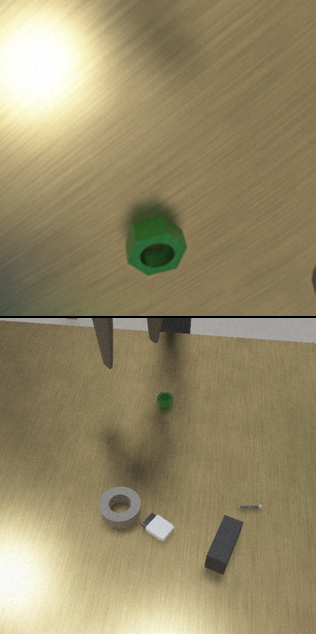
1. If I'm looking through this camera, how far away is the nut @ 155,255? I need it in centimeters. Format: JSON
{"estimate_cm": 19.2}
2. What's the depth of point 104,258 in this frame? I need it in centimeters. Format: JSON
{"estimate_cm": 19.5}
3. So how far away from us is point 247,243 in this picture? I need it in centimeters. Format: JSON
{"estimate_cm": 20.6}
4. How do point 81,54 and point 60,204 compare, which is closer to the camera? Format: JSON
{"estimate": "point 81,54"}
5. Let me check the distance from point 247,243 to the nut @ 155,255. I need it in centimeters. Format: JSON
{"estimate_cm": 5.3}
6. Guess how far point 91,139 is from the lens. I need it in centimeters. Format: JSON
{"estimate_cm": 15.8}
